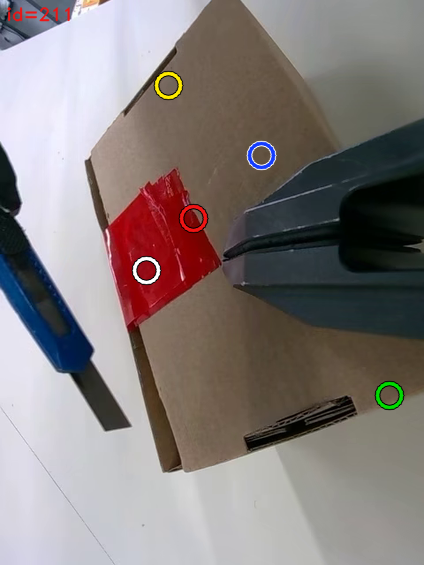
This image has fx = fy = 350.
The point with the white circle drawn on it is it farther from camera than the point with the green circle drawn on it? yes
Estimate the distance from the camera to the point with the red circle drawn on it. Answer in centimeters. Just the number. 12.4
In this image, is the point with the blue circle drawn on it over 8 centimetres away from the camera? yes
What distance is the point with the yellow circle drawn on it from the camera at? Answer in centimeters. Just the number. 13.7
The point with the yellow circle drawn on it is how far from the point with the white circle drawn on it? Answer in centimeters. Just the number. 7.5
